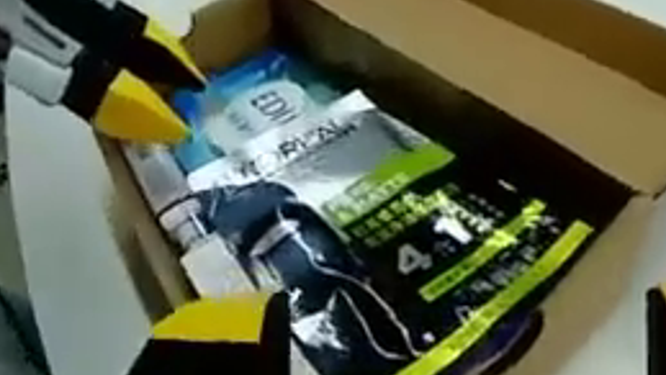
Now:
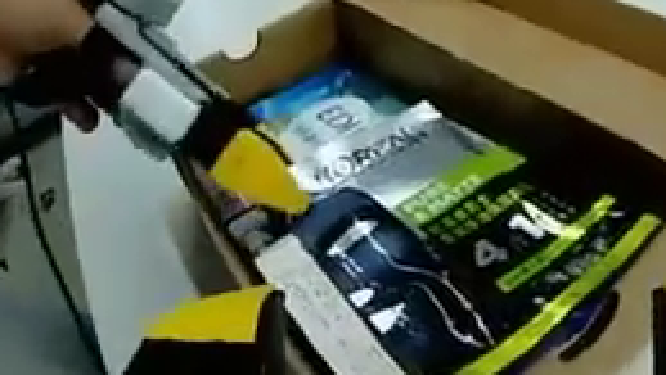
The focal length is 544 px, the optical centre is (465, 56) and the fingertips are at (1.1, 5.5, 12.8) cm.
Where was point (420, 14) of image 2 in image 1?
out of view
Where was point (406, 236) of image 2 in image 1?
[328, 238]
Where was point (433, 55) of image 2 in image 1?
[364, 42]
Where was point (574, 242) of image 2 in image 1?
[501, 250]
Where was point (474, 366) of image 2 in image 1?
out of view
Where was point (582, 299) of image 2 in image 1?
[509, 310]
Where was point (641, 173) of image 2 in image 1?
[574, 179]
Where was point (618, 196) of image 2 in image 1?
[548, 201]
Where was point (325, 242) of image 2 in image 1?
[247, 242]
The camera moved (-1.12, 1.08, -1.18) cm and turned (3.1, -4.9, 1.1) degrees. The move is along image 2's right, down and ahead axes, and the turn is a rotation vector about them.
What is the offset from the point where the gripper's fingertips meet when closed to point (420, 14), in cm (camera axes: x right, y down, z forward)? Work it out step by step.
In image 1: out of view, so can't triangulate
Depth ≈ 37.5 cm
Right of the camera = (x - centre x) * depth / focal length = (420 - 465) * 37.5 / 544 = -3.1 cm
Down from the camera = (y - centre y) * depth / focal length = (14 - 56) * 37.5 / 544 = -2.9 cm
From the fingertips = (right, down, depth) - fingertips = (-3.1, -2.9, 37.5) - (1.1, 5.5, 12.8) = (-4.2, -8.4, 24.7) cm
Would closing now pinch that exact spot? no
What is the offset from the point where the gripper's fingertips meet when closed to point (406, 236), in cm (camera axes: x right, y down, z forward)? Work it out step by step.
In image 1: (328, 238)
Lens distortion: too large to triangulate
Depth ≈ 22.0 cm
Right of the camera ≈ -2.5 cm
Down from the camera ≈ 7.6 cm
From the fingertips = (right, down, depth) - fingertips = (-2.5, 7.6, 22.0) - (1.1, 5.5, 12.8) = (-3.6, 2.1, 9.2) cm
Would closing now pinch that exact spot? no
